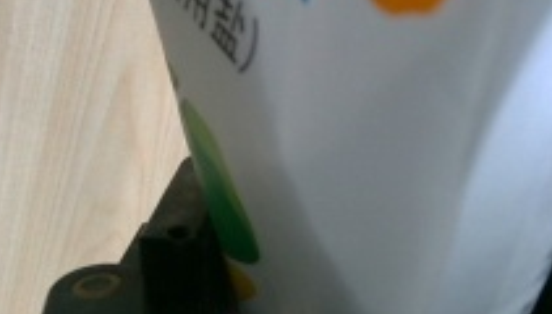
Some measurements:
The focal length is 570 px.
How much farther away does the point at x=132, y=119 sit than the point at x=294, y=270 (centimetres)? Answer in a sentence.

It's 17.4 centimeters deeper.

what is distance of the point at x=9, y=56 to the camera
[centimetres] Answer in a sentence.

The point at x=9, y=56 sits about 18.7 centimeters away.

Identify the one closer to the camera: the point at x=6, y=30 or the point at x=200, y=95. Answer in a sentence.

I'd say the point at x=200, y=95.

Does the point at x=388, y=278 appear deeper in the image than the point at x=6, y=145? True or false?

false

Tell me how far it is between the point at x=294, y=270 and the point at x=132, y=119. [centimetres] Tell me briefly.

18.7 centimeters

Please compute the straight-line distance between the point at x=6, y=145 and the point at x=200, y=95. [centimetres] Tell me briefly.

~15.5 centimeters

